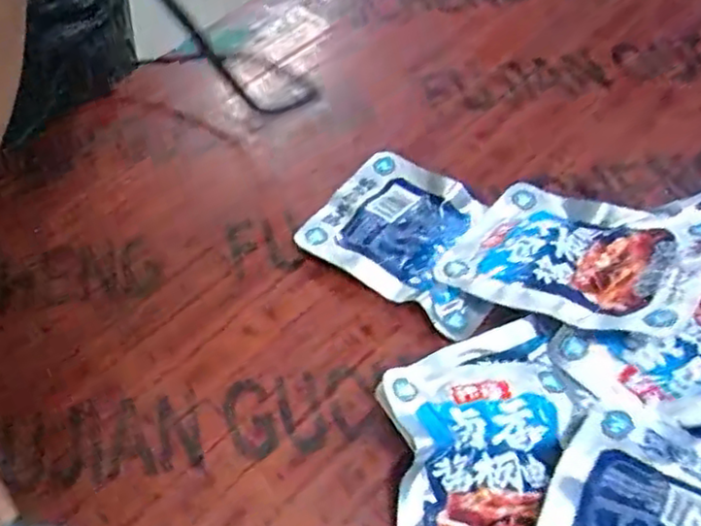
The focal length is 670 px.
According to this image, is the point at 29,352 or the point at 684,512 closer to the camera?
the point at 684,512

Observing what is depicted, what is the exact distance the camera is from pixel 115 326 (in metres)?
0.40

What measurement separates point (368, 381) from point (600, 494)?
0.12 metres

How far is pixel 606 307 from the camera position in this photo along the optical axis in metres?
0.39

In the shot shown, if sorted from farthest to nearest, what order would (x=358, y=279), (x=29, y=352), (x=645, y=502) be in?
(x=358, y=279), (x=29, y=352), (x=645, y=502)

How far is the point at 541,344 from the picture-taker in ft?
1.31

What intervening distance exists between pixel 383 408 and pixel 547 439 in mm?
80

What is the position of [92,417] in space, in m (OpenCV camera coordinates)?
(-0.146, 0.088, 0.353)

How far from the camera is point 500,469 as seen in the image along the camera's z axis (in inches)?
13.49

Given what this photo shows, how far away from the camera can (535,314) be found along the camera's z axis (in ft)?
1.31

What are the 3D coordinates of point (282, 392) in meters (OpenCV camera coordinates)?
(-0.040, 0.075, 0.379)

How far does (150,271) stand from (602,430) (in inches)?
10.92

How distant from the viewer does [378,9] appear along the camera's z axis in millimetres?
648

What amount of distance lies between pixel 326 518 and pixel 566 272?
0.631 feet

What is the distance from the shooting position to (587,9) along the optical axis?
683mm

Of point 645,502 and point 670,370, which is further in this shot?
point 670,370

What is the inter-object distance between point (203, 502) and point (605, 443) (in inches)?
7.80

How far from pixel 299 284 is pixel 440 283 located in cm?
8.4

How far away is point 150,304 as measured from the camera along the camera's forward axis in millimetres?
415

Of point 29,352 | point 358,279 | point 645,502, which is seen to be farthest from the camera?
point 358,279

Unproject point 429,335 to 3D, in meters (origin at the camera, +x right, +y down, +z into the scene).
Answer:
(0.042, 0.045, 0.411)

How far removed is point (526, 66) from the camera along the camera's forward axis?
61.3cm
